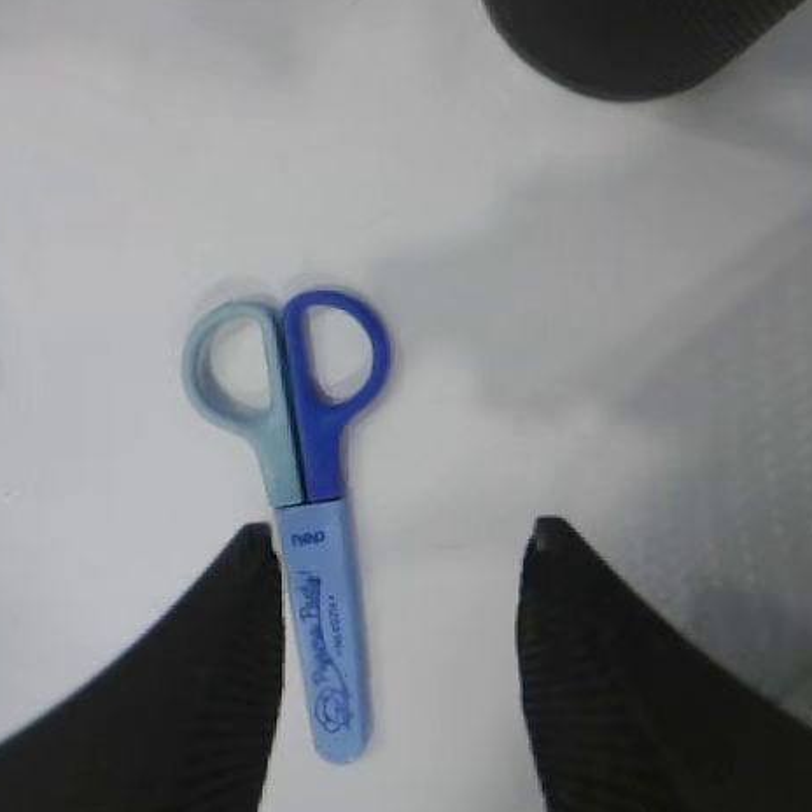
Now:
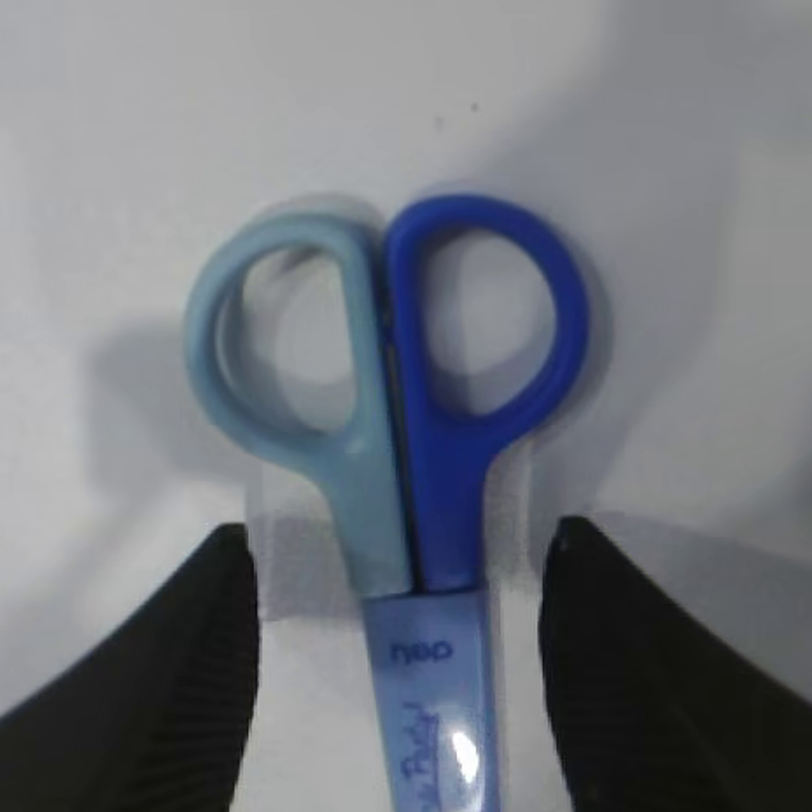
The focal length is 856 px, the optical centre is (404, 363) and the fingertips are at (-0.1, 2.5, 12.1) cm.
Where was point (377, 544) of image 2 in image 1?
[283, 476]
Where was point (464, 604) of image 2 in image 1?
[331, 508]
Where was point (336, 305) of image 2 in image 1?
[259, 349]
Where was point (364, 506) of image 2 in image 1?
[277, 455]
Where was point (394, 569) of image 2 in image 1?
[293, 490]
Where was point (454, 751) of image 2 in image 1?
[329, 602]
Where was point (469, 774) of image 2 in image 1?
[339, 616]
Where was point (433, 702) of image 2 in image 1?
[316, 570]
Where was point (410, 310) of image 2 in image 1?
[297, 350]
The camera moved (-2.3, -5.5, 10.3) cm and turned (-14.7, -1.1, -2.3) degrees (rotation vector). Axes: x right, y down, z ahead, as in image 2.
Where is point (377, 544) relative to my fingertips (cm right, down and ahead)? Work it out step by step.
In image 1: (283, 476)
Lens distortion: small
Without the rotation = (283, 476) rotated by (14.7, 1.1, 2.3) degrees = (300, 251)
Disparity in y = 251 - 544 = -293 px
Pixels from centre = 251 - 363 = -112 px
Depth = (focal length * move down - pixels from centre * move ahead) / disparity = (856 * (-5.5) - (-112) * 10.3) / (-293) = (-4708 - (-1153.6)) / (-293) = -3554.4 / (-293) = 12.1 cm
Right of the camera = (x - centre x) * depth / focal length = (377 - 404) * 12.1 / 856 = -0.4 cm
Down from the camera = (y - centre y) * depth / focal length = (544 - 363) * 12.1 / 856 = 2.6 cm
Offset = (right, down, depth) - fingertips = (-0.4, 2.6, 12.1) - (-0.1, 2.5, 12.1) = (-0.3, 0.1, 0.0) cm
Would the fingertips close on that exact spot? yes
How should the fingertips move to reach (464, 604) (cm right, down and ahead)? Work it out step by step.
In image 1: (331, 508)
Lens distortion: small
Without the rotation = (331, 508) rotated by (14.7, 1.1, 2.3) degrees = (347, 284)
Disparity in y = 284 - 604 = -320 px
Pixels from centre = 284 - 363 = -79 px
Depth = (focal length * move down - pixels from centre * move ahead) / disparity = (856 * (-5.5) - (-79) * 10.3) / (-320) = (-4708 - (-813.7)) / (-320) = -3894.3 / (-320) = 12.2 cm
Right of the camera = (x - centre x) * depth / focal length = (464 - 404) * 12.2 / 856 = 0.9 cm
Down from the camera = (y - centre y) * depth / focal length = (604 - 363) * 12.2 / 856 = 3.4 cm
Offset = (right, down, depth) - fingertips = (0.9, 3.4, 12.2) - (-0.1, 2.5, 12.1) = (1.0, 0.9, 0.1) cm
Would the fingertips close on that exact spot? yes
